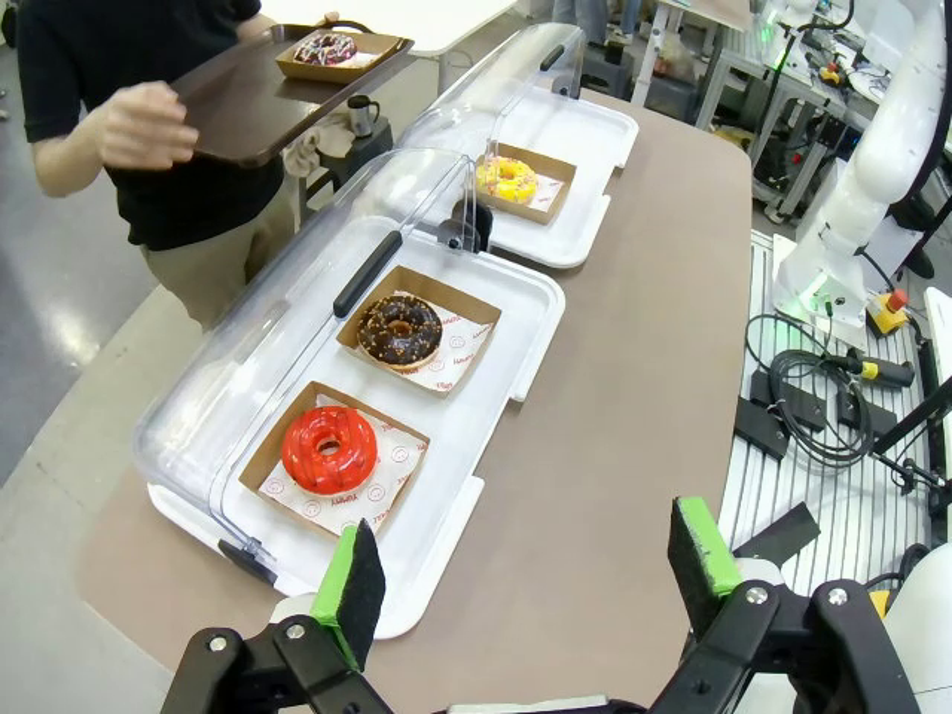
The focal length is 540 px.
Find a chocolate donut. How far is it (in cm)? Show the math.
Position in the image: (397, 330)
Edges: (365, 313), (437, 349)
Span in the image = √((437 − 365)² + (349 − 313)²) = 80 px
Real span ≈ 9.3 cm
Depth = focal length × real span / span in the image = 540 × 9.3 / 80 = 62.8 cm
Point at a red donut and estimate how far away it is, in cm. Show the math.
Position in the image: (329, 452)
Edges: (283, 451), (375, 451)
Span in the image = 375 − 283 = 92 px
Real span ≈ 8.9 cm
Depth = focal length × real span / span in the image = 540 × 8.9 / 92 = 52.2 cm
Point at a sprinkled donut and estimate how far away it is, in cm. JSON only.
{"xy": [332, 48], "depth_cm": 62.6}
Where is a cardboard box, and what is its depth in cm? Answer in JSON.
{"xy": [381, 45], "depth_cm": 65.3}
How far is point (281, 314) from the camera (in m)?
0.397
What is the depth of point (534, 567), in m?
0.485
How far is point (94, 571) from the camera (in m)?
0.423
